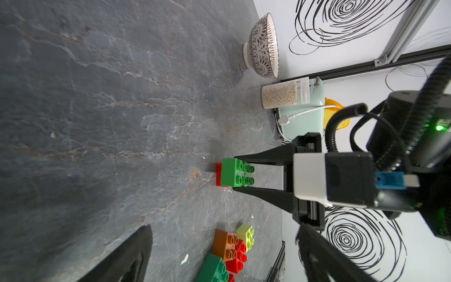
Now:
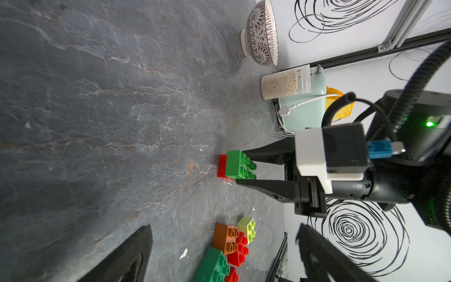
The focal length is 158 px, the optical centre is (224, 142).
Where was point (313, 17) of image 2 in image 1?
[313, 31]
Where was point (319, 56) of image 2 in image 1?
[317, 68]
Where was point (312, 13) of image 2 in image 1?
[311, 28]
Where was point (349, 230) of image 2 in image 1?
[347, 240]
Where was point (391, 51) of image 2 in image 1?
[387, 66]
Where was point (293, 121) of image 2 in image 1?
[292, 130]
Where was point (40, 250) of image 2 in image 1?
[57, 251]
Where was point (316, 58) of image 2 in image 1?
[315, 70]
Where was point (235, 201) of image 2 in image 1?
[235, 208]
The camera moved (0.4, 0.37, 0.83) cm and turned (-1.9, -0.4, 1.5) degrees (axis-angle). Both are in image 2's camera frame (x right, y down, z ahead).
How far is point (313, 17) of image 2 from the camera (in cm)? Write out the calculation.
In image 1: (313, 31)
Lens distortion: small, but non-square pixels can throw off triangulation
Depth by eye: about 52.6 cm
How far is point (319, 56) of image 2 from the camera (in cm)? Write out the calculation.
In image 1: (317, 68)
Lens distortion: small, but non-square pixels can throw off triangulation
Depth by eye: about 70.0 cm
